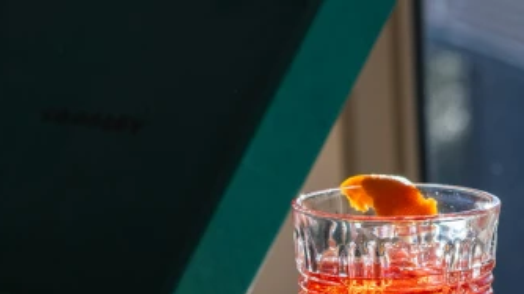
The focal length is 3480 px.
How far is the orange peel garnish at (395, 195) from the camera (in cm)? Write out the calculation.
Opposite edges: (342, 193), (434, 198)
Actual size ≈ 3.9 cm
Size in pixels = sqrt((434 - 342)^2 + (198 - 193)^2) = 92 px
Distance from the camera = focal length * actual size / size in pixels = 3480 * 3.9 / 92 = 147.5 cm
